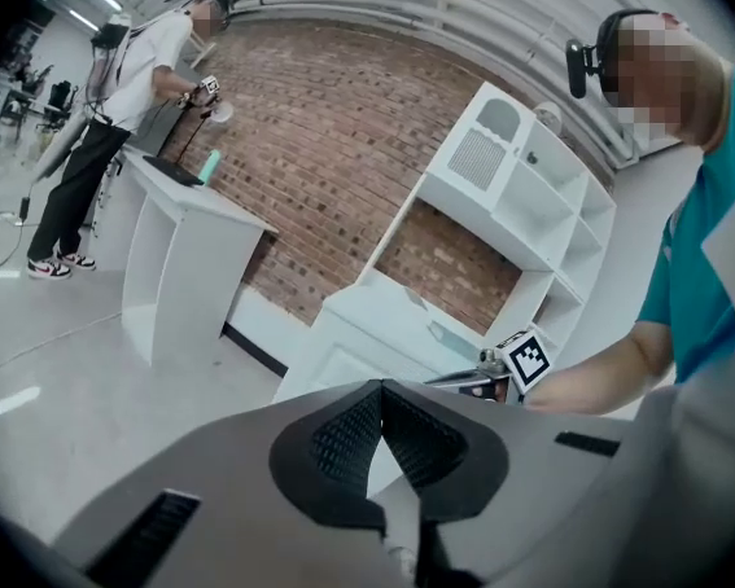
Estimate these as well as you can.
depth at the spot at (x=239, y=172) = 1.01 m
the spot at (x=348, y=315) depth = 0.37 m
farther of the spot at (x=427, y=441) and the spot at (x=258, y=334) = the spot at (x=258, y=334)
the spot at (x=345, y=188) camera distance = 0.97 m
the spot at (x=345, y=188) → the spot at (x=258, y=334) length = 0.97 m
